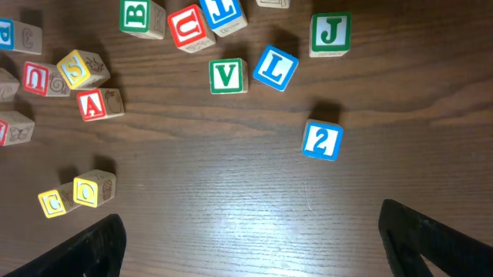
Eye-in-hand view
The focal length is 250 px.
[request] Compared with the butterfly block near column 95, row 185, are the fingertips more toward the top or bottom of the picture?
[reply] The fingertips are closer to the bottom edge than the butterfly block near column 95, row 185.
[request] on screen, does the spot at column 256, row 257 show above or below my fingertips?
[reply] In the picture, the spot at column 256, row 257 is below the fingertips.
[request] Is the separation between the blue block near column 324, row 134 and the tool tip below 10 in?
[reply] yes
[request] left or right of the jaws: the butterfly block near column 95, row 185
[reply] Left, no doubt.
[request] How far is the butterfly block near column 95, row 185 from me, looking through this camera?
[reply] Around 10.5 in.
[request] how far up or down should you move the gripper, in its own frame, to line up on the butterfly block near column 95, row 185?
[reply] It's 3.4 in down.
